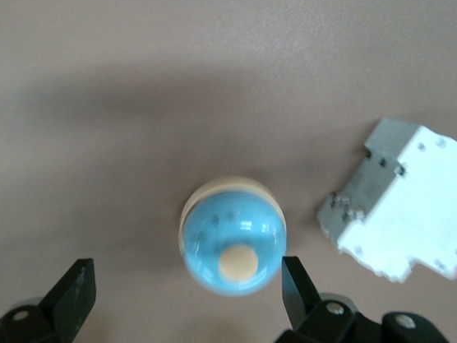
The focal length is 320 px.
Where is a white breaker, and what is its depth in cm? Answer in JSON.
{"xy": [399, 215], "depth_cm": 16.4}
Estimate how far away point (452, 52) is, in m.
0.18
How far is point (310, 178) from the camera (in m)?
0.19
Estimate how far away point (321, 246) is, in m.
0.21
